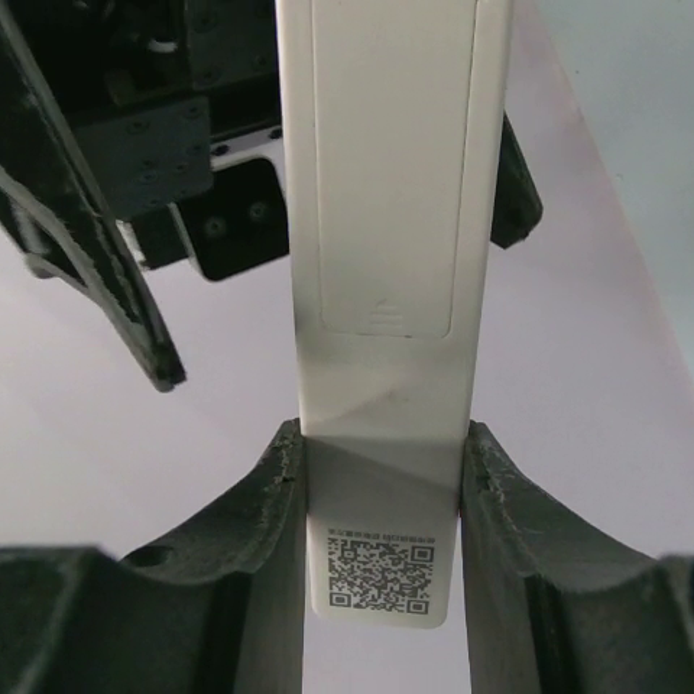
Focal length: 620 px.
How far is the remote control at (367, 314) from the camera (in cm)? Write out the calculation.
Real size ≈ 3.5 cm
Opposite edges: (294, 314), (480, 314)
Apparent size = 480 - 294 = 186 px
Depth = focal length * real size / apparent size = 620 * 3.5 / 186 = 11.7 cm
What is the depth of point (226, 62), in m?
0.157
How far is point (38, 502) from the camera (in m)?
0.641
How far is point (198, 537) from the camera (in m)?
0.077
